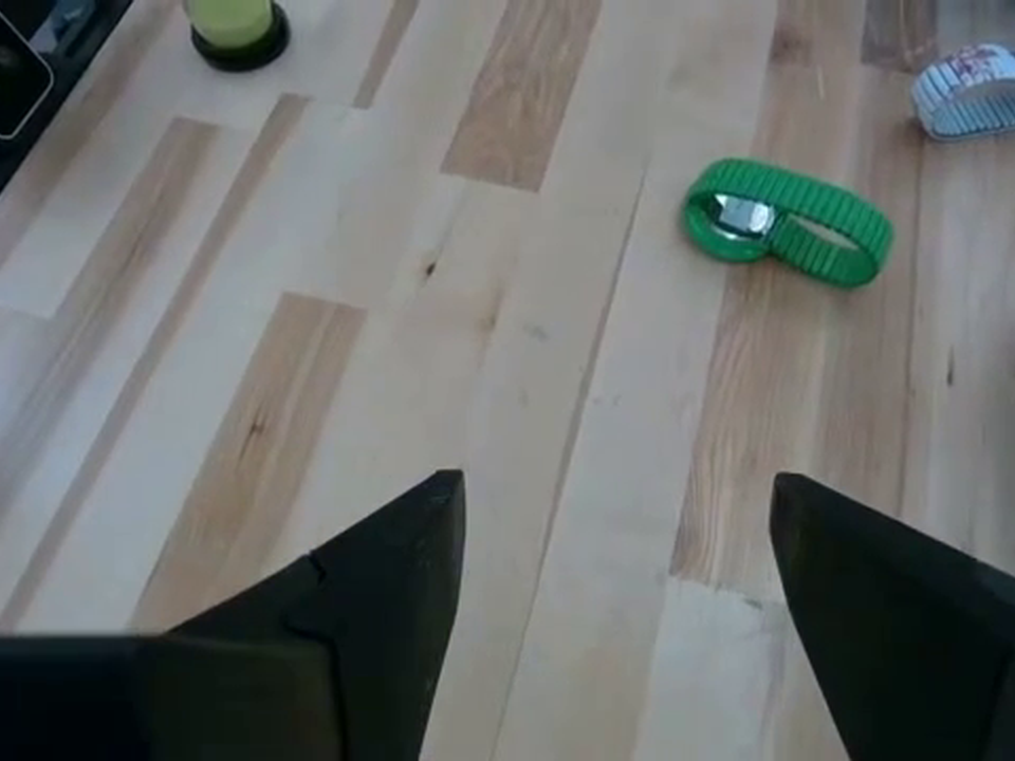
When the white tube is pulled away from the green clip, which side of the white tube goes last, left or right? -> left
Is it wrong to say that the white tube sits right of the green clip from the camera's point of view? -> no
